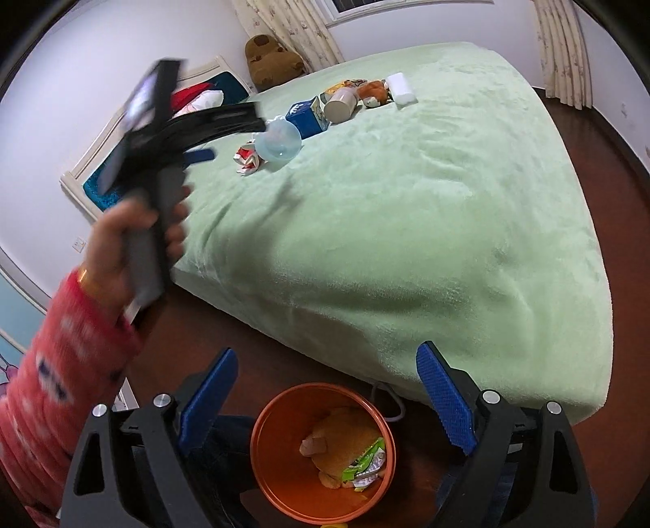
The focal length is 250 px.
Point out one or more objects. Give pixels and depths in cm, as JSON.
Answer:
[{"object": "green wrapper", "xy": [365, 462], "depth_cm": 38.2}, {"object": "orange trash bin", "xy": [284, 479], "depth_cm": 35.3}]

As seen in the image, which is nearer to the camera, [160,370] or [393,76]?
[393,76]

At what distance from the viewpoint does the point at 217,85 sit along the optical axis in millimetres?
1505

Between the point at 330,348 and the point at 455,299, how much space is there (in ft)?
0.55

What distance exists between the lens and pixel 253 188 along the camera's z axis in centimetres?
30.7

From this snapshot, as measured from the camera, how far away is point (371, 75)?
0.58 meters

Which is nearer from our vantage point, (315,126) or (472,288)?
(472,288)

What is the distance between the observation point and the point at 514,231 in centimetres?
13.8

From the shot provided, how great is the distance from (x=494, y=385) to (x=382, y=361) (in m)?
0.09

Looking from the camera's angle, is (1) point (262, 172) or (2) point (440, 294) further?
(1) point (262, 172)

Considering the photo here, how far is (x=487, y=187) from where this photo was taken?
15.7 cm

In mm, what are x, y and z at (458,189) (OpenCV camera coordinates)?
(100, -72, 164)

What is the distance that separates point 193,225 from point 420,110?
0.38 metres

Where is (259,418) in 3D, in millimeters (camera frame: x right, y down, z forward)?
(-116, 232, 372)

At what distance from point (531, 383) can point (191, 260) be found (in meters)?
0.41

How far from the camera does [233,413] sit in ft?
2.38

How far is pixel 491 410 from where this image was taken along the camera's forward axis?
61mm

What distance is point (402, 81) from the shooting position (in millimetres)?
297
